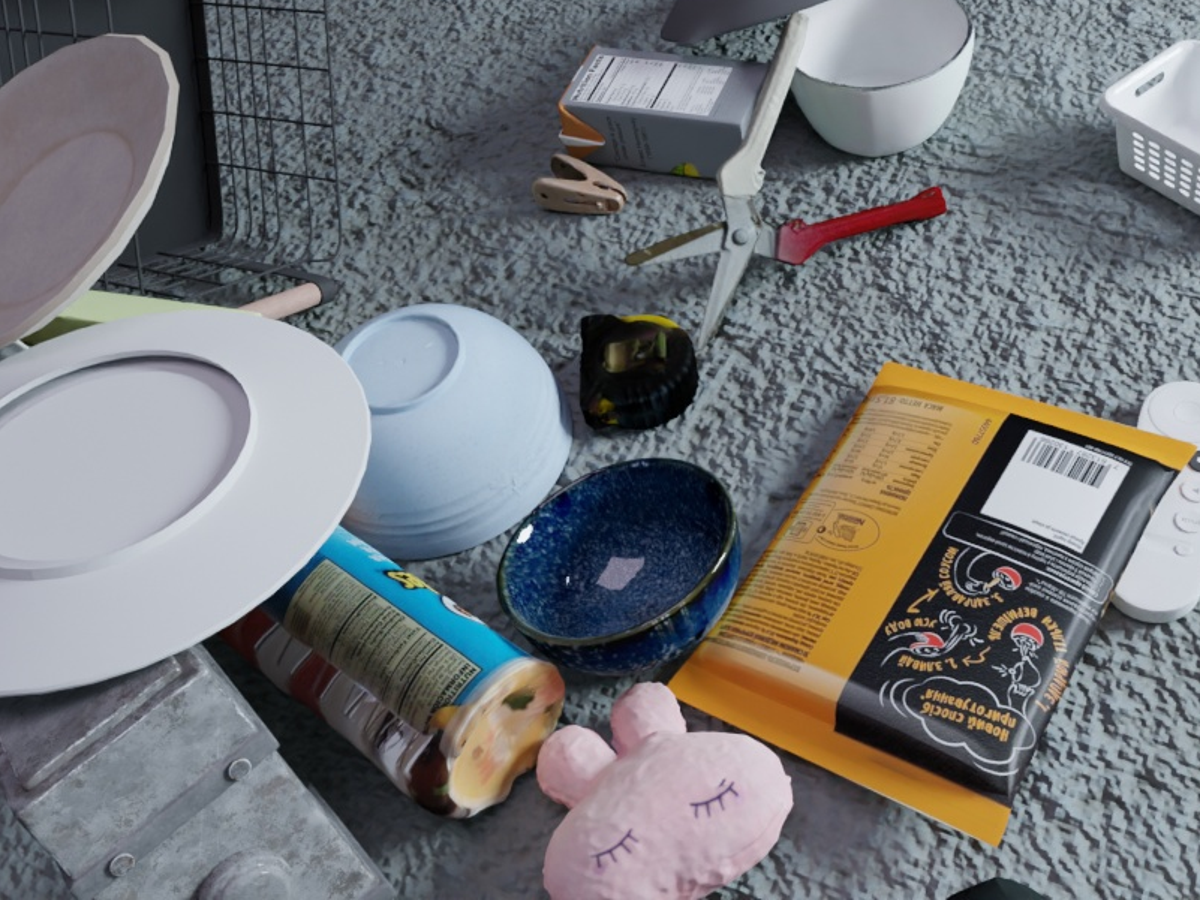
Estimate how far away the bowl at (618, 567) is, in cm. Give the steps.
Endpoints: (497, 568), (741, 568)
True size ≈ 11.2 cm
Size in pixels = 741 − 497 = 244 px
Focal length ≈ 1370 px
Distance from the camera = focal length × true size ÷ size in pixels = 1370 × 11.2 ÷ 244 = 62.9 cm
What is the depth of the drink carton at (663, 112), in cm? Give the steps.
Endpoints: (561, 100), (751, 123)
True size ≈ 12.2 cm
Size in pixels = √((751 − 561)² + (123 − 100)²) = 191 px
Distance from the camera = focal length × true size ÷ size in pixels = 1370 × 12.2 ÷ 191 = 87.5 cm
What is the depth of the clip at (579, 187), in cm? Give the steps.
Endpoints: (532, 190), (626, 190)
True size ≈ 5.9 cm
Size in pixels = 626 − 532 = 94 px
Distance from the camera = focal length × true size ÷ size in pixels = 1370 × 5.9 ÷ 94 = 86.0 cm
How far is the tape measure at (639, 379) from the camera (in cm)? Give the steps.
Endpoints: (579, 372), (698, 372)
True size ≈ 6.4 cm
Size in pixels = 698 − 579 = 119 px
Distance from the camera = focal length × true size ÷ size in pixels = 1370 × 6.4 ÷ 119 = 73.7 cm
